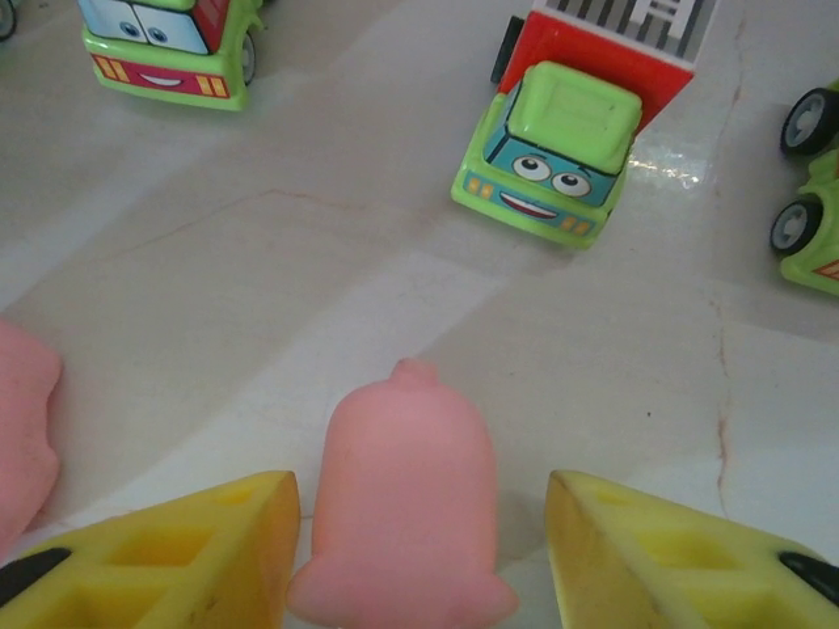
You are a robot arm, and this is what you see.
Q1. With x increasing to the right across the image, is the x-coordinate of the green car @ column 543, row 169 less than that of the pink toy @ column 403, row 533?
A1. No.

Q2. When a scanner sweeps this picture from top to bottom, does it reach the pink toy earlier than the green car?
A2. No.

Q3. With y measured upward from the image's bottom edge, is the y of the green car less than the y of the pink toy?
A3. No.

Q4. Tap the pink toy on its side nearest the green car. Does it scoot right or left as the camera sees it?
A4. Left.

